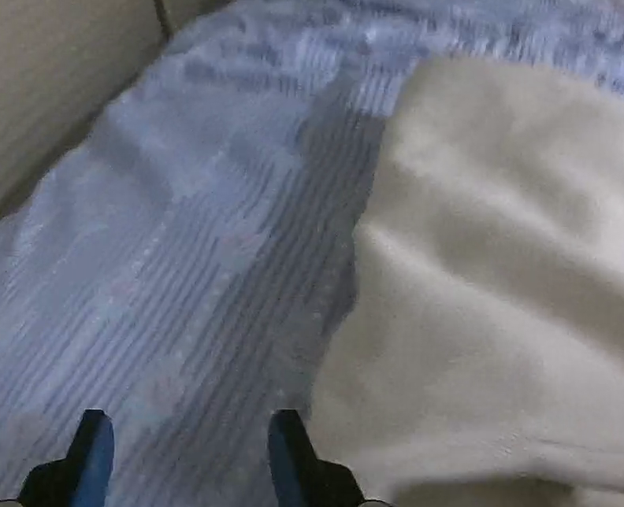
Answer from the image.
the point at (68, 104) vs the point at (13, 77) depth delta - 16.5 cm
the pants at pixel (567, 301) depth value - 16.3 cm
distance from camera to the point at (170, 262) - 23.7 cm
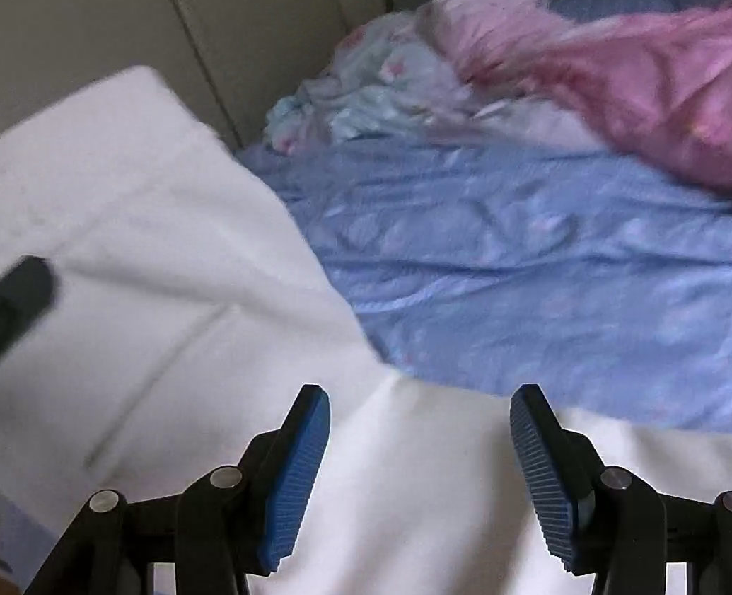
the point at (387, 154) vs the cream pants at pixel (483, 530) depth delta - 38.5 cm
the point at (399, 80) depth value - 76.1 cm
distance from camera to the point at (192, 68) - 133.4 cm
